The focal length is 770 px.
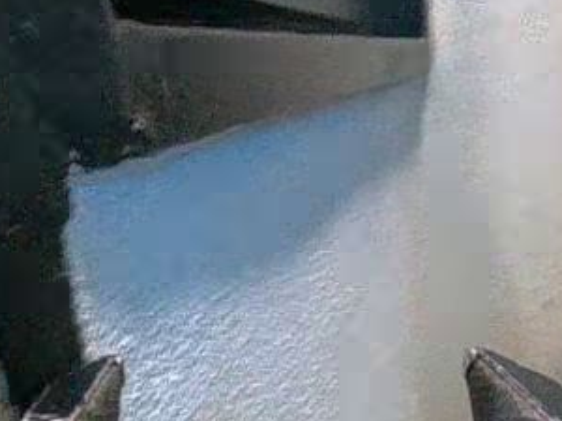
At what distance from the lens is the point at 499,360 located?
107 mm

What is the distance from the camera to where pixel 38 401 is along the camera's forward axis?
3.73 inches

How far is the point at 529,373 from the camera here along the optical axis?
102 millimetres

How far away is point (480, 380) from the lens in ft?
0.346

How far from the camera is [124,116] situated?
0.111m

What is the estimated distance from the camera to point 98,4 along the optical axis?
0.351ft

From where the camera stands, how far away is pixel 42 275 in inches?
3.99

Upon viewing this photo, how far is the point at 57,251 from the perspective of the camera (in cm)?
10.3

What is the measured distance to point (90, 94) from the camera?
106 mm
